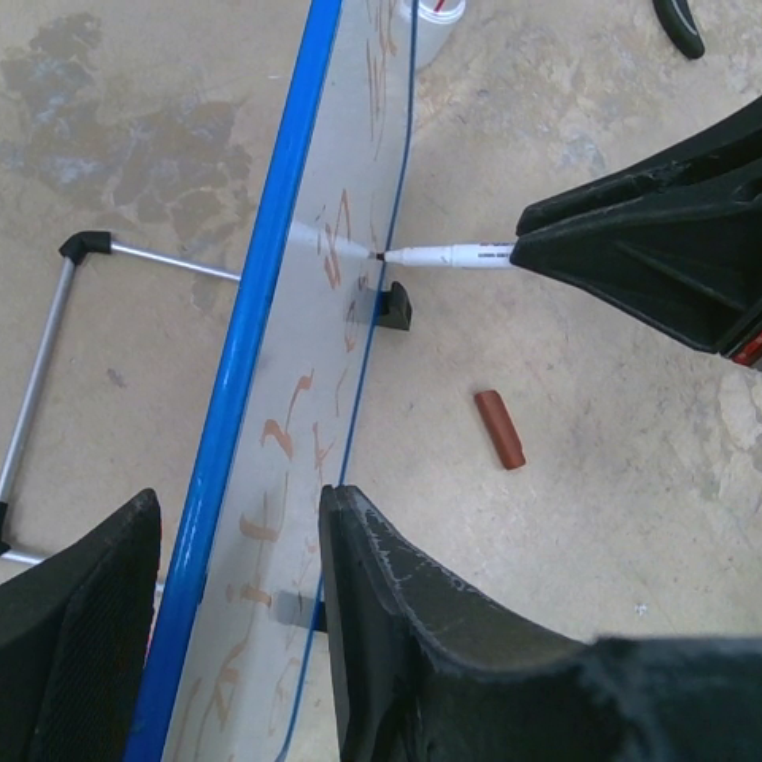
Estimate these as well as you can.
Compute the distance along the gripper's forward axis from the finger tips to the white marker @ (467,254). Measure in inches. 5.5 inches.
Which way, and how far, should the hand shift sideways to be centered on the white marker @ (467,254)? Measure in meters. 0.080 meters right.
